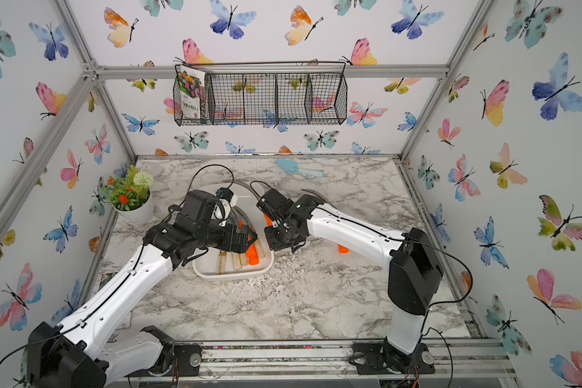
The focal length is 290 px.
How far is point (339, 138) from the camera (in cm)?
122.0
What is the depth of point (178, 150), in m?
1.256
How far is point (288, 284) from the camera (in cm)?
88.6
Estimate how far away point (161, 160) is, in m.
1.249
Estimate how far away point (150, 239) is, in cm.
53.1
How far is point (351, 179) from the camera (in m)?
1.159
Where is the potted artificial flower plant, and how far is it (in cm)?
(130, 197), 91.6 cm
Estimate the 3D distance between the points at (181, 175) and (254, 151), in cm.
33.5
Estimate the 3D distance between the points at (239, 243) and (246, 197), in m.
0.122
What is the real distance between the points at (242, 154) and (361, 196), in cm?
53.0
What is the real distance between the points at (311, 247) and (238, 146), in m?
0.551
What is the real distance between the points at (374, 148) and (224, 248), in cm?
89.1
